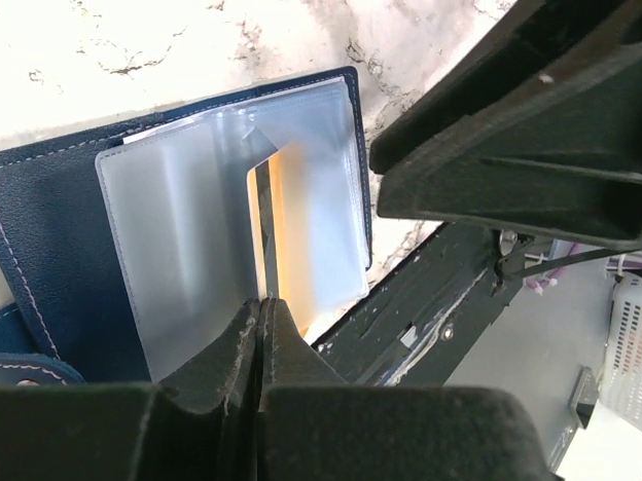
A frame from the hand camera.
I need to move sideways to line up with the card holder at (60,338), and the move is 6.2cm left.
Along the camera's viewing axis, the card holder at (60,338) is 13.5cm out.
